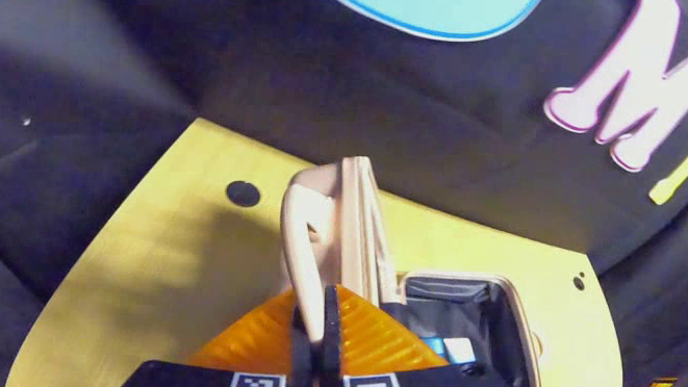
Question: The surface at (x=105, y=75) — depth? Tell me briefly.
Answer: About 36.0 cm.

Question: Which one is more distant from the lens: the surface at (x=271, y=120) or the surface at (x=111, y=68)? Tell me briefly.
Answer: The surface at (x=271, y=120), by depth.

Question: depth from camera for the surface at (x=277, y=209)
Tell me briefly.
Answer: Roughly 53.7 cm from the viewpoint.

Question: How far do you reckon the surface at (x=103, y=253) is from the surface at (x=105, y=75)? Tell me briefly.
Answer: Close to 28.4 cm.

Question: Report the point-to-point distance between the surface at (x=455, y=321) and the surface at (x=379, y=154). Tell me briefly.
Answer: Best guess: 34.6 cm.

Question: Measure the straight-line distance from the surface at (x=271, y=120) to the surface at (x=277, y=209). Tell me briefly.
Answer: It comes to 16.5 cm.

